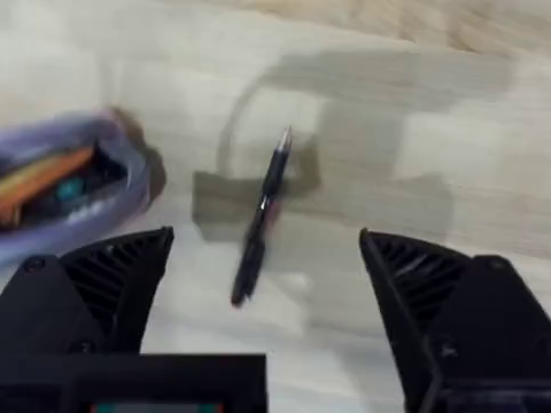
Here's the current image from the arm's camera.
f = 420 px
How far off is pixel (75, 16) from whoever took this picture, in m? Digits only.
0.295

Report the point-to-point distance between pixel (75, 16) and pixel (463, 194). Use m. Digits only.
0.312

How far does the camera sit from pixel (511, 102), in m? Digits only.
0.301

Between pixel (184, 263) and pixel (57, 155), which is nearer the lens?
pixel (57, 155)

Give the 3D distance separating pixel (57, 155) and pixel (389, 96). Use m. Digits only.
0.237

